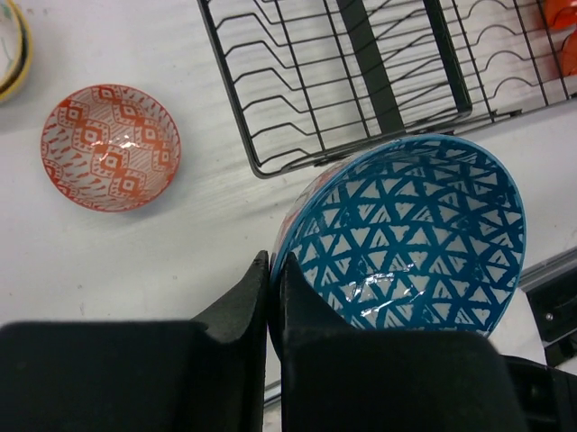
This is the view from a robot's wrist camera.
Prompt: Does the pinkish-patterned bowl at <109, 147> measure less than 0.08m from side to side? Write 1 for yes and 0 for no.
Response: 0

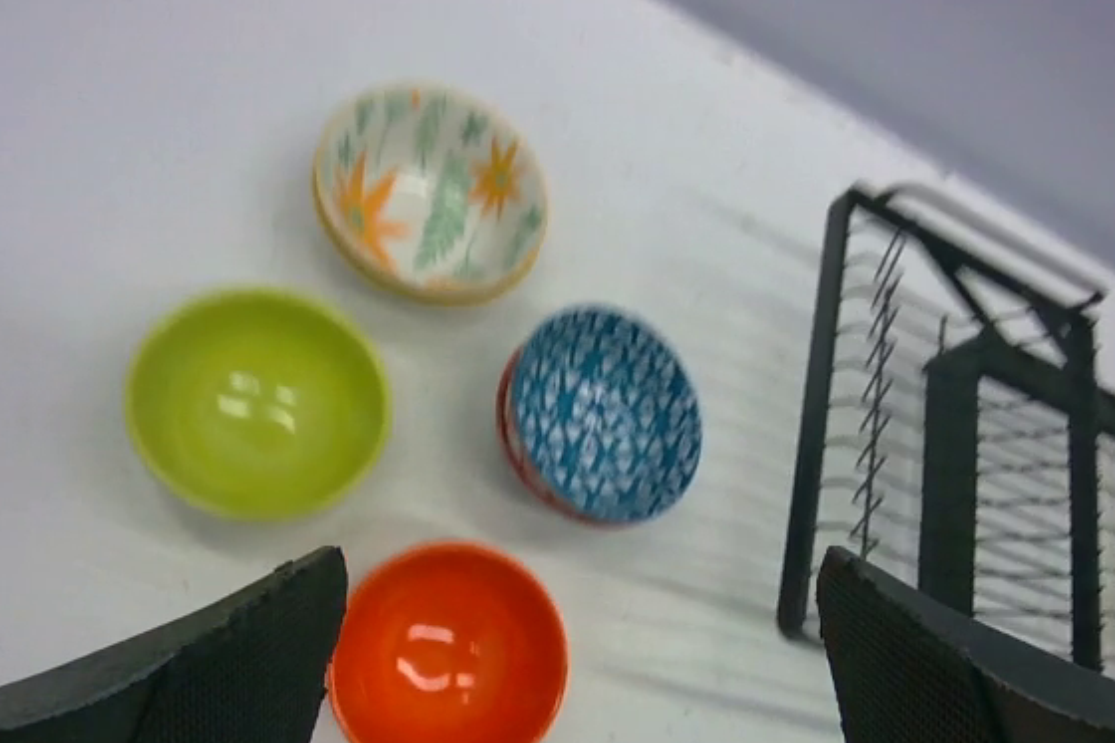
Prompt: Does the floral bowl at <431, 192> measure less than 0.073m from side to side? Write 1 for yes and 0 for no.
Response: 0

